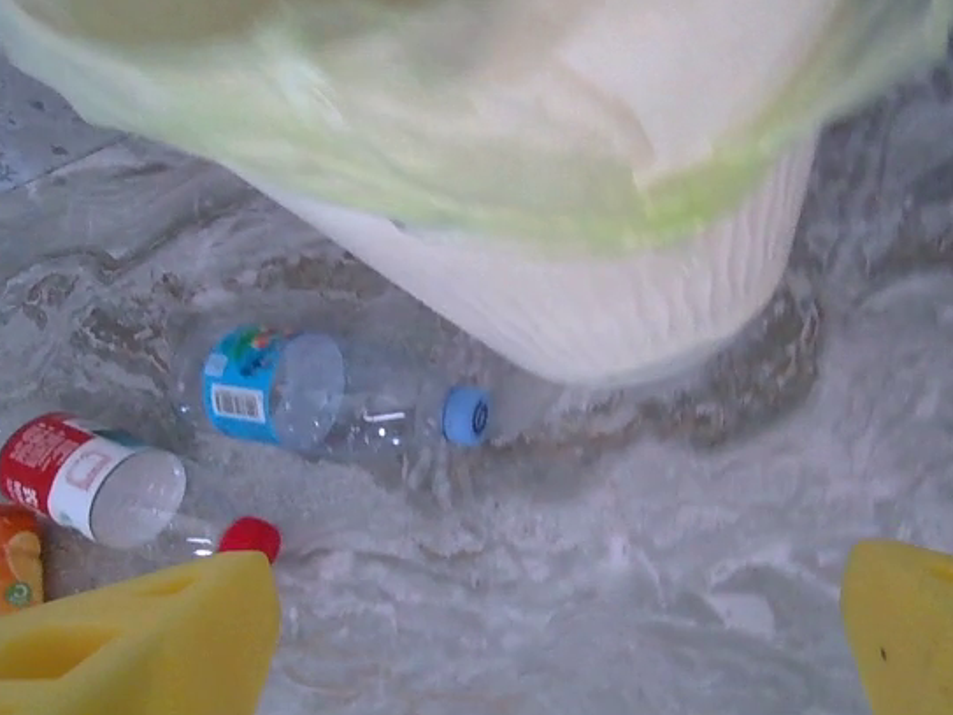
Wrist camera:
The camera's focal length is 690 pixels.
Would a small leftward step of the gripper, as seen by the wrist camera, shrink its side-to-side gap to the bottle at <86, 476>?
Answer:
yes
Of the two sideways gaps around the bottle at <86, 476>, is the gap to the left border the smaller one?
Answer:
yes
